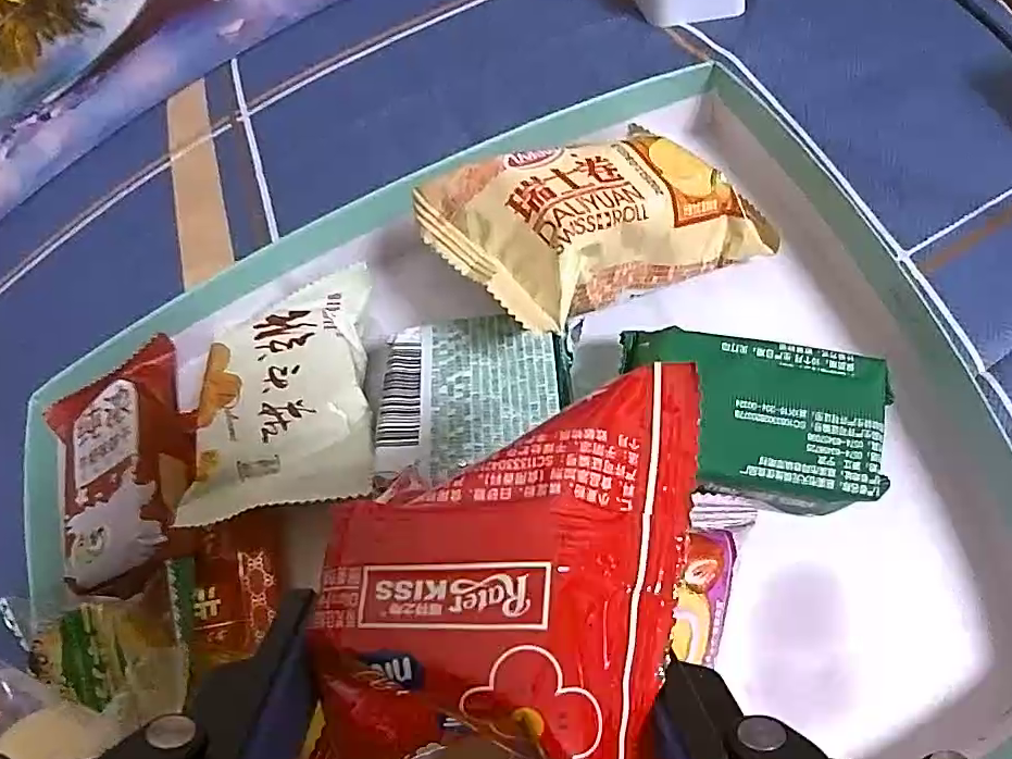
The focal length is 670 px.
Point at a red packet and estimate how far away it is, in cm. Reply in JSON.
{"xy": [509, 601], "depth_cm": 8.8}
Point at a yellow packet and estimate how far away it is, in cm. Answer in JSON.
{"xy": [563, 233], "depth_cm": 15.4}
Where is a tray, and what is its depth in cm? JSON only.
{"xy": [920, 621], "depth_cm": 14.7}
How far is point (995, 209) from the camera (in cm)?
17.9
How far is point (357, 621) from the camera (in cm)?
9.3
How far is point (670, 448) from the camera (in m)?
0.097
